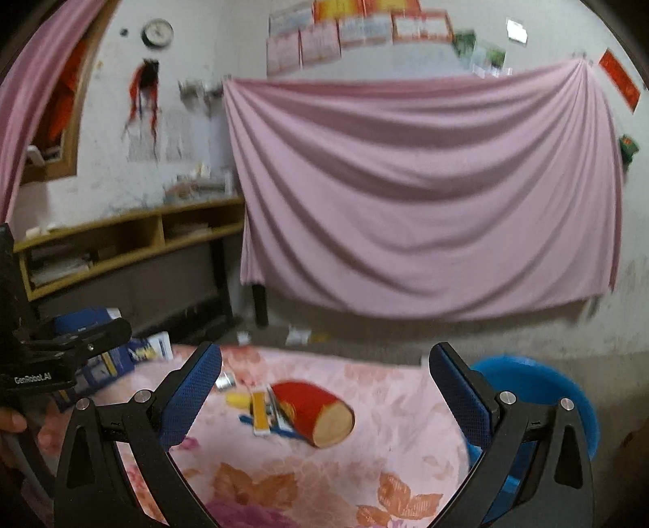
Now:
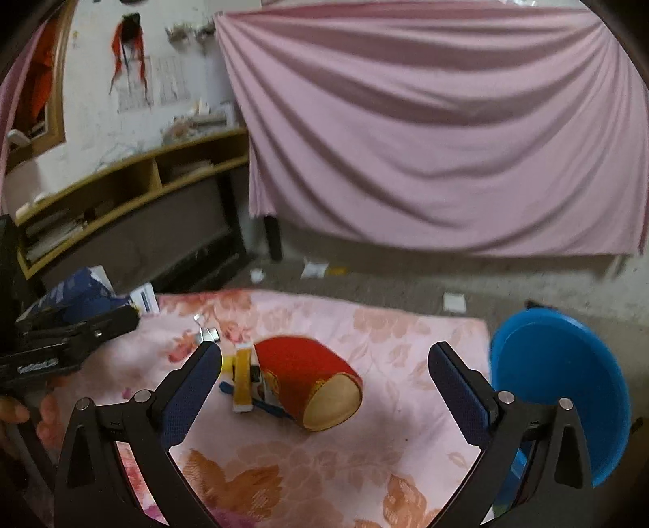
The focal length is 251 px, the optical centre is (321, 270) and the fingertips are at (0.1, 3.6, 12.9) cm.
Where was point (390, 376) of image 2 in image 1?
[374, 408]
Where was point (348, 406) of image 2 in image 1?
[344, 428]
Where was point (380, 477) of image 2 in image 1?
[373, 476]
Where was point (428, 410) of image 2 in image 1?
[404, 429]
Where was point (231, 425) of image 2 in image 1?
[253, 445]
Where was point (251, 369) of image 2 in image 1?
[266, 406]
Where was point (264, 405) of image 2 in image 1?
[278, 431]
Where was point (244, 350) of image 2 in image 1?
[258, 392]
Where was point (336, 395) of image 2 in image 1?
[336, 419]
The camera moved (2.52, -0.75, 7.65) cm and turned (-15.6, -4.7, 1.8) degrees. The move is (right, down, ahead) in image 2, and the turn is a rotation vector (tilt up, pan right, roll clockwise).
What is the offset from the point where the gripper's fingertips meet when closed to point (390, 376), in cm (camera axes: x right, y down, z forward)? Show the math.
In image 1: (374, 408)
Lens distortion: too large to triangulate
Depth by eye ≈ 18.7 cm
Right of the camera ≈ 5.6 cm
Down from the camera ≈ 8.7 cm
From the fingertips = (right, down, depth) - fingertips = (5.6, 8.7, 18.7) - (0.1, 3.6, 12.9) = (5.5, 5.1, 5.8) cm
Is that point where the fingertips would close? no
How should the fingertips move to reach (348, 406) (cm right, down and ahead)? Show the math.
In image 1: (344, 428)
Lens distortion: too large to triangulate
Depth by eye ≈ 15.3 cm
Right of the camera ≈ 1.8 cm
Down from the camera ≈ 9.3 cm
From the fingertips = (right, down, depth) - fingertips = (1.8, 9.3, 15.3) - (0.1, 3.6, 12.9) = (1.7, 5.7, 2.4) cm
Is that point where the fingertips would close? no
